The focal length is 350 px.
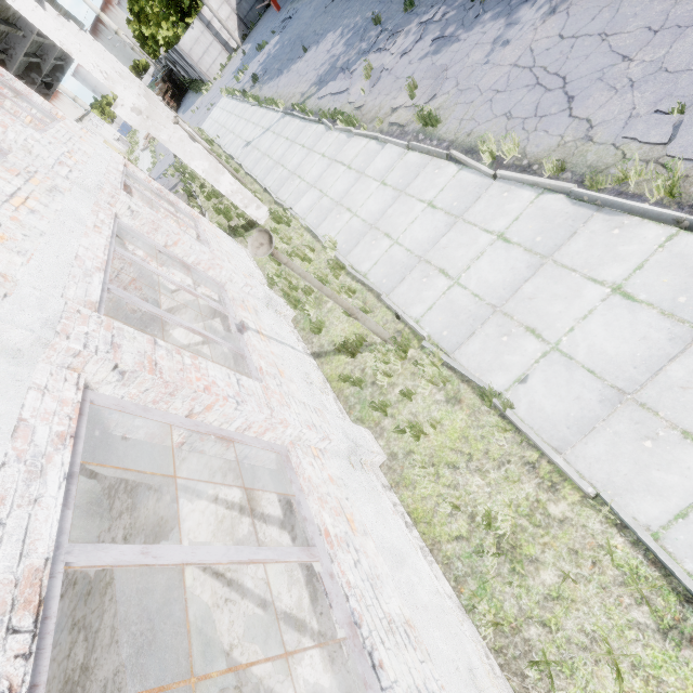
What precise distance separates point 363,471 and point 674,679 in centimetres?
337

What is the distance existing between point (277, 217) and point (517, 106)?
7.04 meters

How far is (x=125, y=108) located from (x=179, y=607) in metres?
11.3

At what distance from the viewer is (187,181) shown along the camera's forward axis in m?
22.7

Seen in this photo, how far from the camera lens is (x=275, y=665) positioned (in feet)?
12.6

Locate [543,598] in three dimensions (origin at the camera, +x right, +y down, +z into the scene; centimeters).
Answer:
(205, 263, 362)

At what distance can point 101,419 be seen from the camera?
292cm

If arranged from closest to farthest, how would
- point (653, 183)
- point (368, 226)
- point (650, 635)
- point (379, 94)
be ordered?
point (650, 635)
point (653, 183)
point (368, 226)
point (379, 94)

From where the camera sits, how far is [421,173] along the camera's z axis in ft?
25.6

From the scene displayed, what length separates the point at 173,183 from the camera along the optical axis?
1000 inches

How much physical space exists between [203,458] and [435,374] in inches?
176

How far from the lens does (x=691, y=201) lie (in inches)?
168

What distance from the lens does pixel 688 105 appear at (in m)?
4.78

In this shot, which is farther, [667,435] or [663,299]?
[663,299]

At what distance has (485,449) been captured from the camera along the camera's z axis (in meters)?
4.57

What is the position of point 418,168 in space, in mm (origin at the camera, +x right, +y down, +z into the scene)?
(1656, -4096, 7969)

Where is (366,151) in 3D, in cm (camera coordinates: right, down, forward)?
(57, -552, 978)

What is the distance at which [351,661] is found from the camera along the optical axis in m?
2.72

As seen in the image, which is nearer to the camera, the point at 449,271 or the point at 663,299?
the point at 663,299

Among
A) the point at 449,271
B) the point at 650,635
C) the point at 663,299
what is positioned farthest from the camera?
the point at 449,271

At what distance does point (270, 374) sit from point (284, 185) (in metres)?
9.58

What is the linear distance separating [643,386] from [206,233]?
9.77 meters

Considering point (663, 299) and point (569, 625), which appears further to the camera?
point (663, 299)
